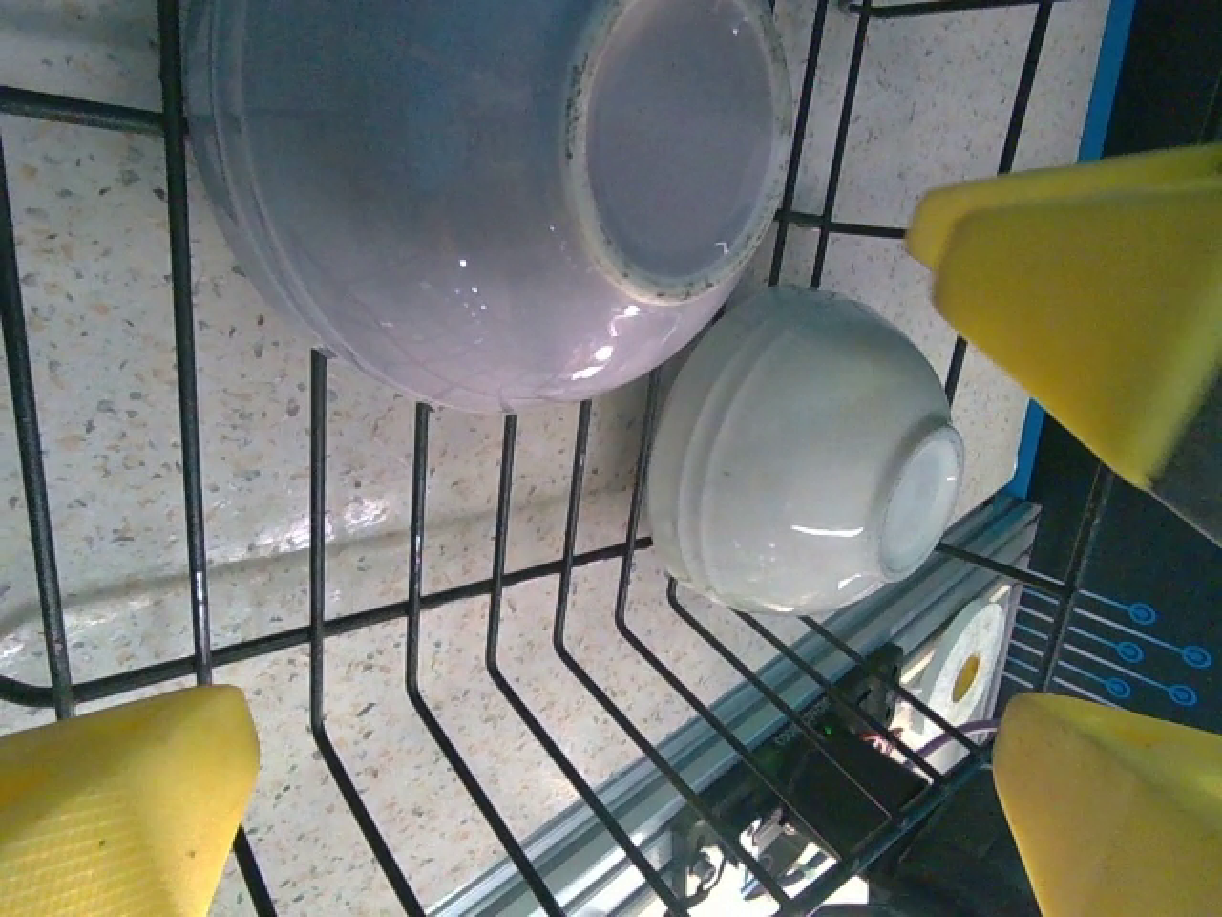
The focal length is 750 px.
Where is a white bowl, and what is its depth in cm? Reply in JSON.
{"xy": [808, 457], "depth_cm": 21.6}
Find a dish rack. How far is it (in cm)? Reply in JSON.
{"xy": [62, 109], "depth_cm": 13.1}
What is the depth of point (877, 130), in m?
0.303
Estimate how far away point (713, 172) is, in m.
0.121
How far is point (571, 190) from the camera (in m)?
0.106
